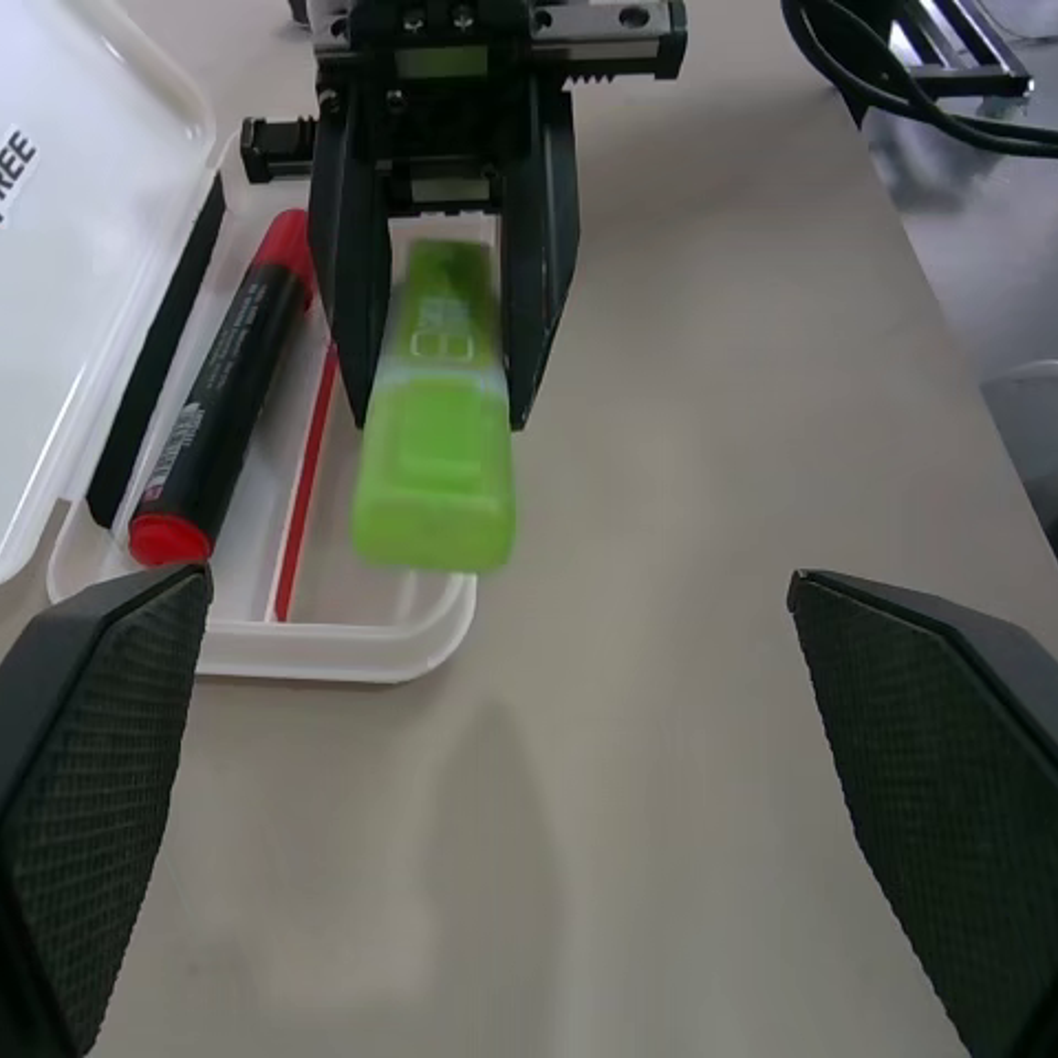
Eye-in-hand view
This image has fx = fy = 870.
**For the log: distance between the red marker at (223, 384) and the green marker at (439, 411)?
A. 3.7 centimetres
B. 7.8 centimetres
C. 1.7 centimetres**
B. 7.8 centimetres

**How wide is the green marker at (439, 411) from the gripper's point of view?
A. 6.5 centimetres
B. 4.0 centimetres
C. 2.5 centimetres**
C. 2.5 centimetres

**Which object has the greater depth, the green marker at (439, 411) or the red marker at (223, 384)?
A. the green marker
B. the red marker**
B. the red marker

